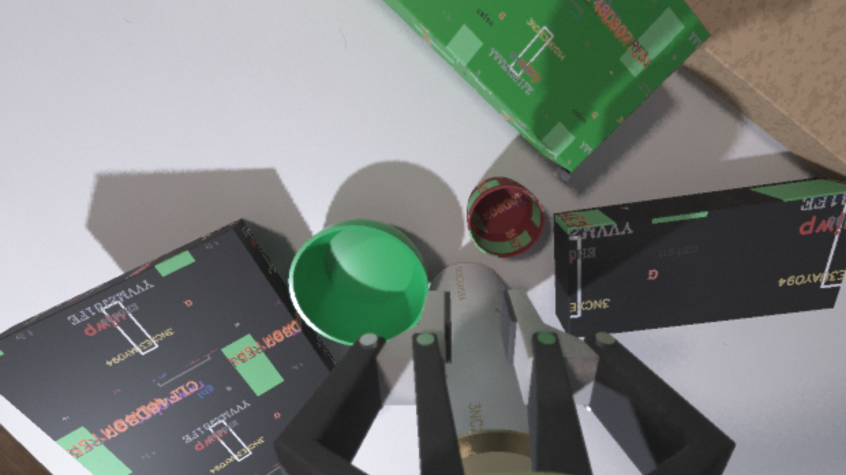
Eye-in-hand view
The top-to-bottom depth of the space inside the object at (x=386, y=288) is 3.1 cm.
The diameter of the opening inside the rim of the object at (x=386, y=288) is 7.7 cm.
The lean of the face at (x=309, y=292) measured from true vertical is 13°.
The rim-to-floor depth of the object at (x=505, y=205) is 2.9 cm.
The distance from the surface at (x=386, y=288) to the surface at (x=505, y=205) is 9.7 cm.
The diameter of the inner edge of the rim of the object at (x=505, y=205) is 4.0 cm.
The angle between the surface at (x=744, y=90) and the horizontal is 89°.
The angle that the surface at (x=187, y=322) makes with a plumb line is 66°.
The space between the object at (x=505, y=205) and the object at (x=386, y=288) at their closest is 3.1 cm.
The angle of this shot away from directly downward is 23°.
